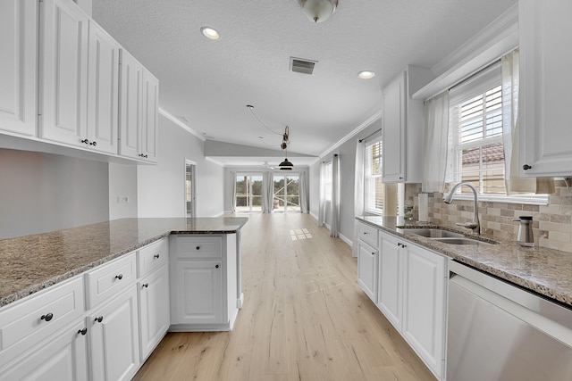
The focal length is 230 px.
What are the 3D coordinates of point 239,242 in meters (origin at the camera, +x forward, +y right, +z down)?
(2.33, -0.47, 0.52)

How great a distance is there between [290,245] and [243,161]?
564 cm

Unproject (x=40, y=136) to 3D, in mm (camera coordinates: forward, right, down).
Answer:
(1205, -1280, -280)

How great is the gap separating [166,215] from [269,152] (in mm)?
4057

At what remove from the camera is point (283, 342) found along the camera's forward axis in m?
1.89

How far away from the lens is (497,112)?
5.77ft

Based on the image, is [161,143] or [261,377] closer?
[261,377]

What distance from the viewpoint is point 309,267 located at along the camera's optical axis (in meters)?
3.62

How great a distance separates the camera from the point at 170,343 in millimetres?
1866

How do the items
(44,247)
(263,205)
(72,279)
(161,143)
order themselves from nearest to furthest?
(72,279)
(44,247)
(161,143)
(263,205)

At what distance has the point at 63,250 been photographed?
1325 millimetres

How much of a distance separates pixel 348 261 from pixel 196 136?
547 cm

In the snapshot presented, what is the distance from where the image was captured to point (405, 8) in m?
1.52

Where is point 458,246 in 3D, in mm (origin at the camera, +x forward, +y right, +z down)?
(1416, 1055, 345)

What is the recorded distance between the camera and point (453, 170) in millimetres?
2207

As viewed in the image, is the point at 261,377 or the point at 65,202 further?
the point at 65,202

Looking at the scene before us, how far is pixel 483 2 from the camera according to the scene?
1.42 meters

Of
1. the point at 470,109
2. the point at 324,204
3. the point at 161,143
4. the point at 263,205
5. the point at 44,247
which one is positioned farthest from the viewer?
the point at 263,205

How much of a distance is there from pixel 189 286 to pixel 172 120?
440 centimetres

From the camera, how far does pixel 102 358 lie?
117 cm

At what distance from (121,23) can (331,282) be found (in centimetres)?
357

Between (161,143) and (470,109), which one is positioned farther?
(161,143)

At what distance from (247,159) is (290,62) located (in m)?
6.42
